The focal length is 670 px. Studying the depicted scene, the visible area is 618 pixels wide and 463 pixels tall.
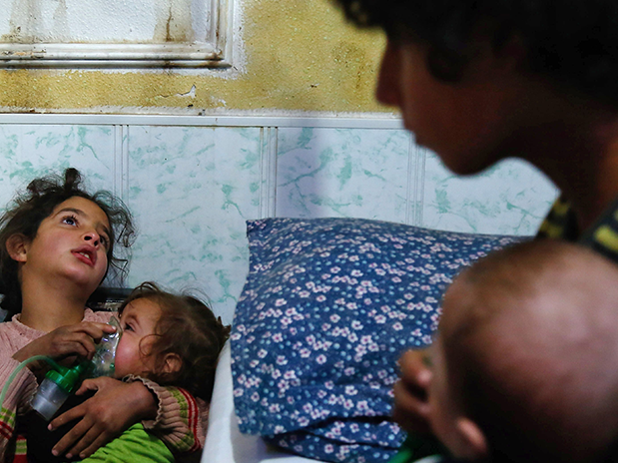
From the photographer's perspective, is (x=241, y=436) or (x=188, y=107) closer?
(x=241, y=436)

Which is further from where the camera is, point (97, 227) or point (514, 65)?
point (97, 227)

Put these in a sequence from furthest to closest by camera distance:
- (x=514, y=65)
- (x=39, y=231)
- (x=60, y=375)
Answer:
(x=39, y=231), (x=60, y=375), (x=514, y=65)

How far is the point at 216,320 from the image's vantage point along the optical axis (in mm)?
1513

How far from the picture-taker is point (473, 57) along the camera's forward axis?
583mm

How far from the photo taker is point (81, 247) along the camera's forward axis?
1.46m

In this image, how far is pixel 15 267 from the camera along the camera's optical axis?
5.08 ft

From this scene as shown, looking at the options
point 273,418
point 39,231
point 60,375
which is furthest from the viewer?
point 39,231

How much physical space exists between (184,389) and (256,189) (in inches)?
20.2

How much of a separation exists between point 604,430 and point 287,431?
52cm

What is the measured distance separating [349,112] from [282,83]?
0.18 m

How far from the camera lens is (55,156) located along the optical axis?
1603 millimetres

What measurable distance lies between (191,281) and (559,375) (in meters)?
1.24

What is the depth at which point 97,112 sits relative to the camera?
1.62 metres

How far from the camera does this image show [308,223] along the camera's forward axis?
1348mm

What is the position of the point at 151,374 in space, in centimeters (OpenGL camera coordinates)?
(-33, -30, -138)

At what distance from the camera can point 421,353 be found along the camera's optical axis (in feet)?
2.12

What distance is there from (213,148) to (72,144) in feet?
1.12

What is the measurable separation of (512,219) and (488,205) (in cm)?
7

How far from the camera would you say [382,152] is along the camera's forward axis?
162cm

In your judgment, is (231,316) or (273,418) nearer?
(273,418)

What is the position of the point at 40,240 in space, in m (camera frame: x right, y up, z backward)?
(-0.60, -0.02, -1.48)

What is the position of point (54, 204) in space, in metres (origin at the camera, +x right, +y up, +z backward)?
(-0.59, 0.06, -1.54)
